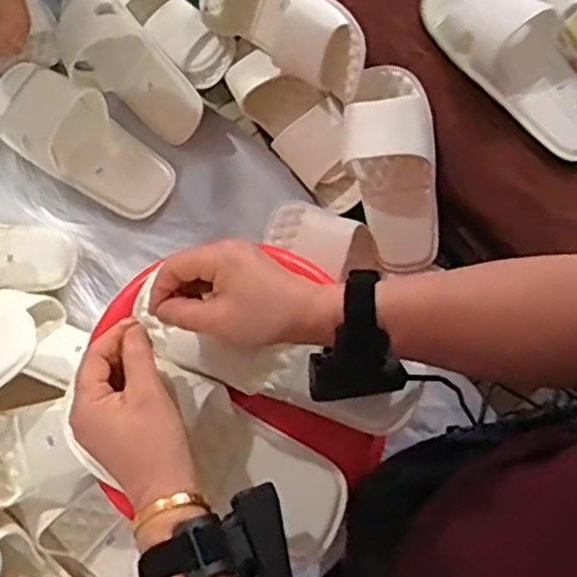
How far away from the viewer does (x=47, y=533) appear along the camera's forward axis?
2.483 feet

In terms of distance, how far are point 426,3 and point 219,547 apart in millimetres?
669

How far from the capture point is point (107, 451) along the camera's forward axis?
459mm

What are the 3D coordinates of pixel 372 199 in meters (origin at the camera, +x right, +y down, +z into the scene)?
(0.100, -0.107, 0.800)

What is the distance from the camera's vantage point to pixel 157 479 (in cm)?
45.2

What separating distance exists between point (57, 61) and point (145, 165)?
0.200 metres

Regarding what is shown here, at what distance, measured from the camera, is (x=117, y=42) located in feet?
2.831

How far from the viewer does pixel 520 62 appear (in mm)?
771

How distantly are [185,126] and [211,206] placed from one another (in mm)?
109

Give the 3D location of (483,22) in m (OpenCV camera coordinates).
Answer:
(0.231, -0.315, 0.774)

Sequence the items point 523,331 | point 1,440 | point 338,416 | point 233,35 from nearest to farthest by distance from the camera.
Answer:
point 523,331
point 338,416
point 1,440
point 233,35

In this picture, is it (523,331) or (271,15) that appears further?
(271,15)

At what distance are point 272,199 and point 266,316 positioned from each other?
415 millimetres

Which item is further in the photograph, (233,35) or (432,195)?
(233,35)

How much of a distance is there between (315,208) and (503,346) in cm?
42.9

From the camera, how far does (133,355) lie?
1.596 feet

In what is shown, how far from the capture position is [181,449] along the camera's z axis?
0.468 metres

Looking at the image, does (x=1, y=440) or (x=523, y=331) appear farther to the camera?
(x=1, y=440)

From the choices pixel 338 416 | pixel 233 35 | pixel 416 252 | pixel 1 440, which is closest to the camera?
pixel 338 416

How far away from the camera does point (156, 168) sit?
2.850 ft

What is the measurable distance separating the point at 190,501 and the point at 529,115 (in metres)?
0.570

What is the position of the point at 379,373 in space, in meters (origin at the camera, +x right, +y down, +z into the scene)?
(0.068, 0.061, 0.517)

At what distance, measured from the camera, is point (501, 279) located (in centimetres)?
43.8
